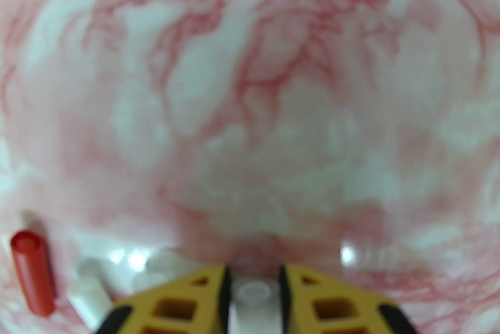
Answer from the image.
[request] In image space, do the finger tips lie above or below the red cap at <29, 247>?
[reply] below
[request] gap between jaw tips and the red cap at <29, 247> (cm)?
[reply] 8.9 centimeters
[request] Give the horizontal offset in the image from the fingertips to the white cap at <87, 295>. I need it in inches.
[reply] 2.5 inches to the left
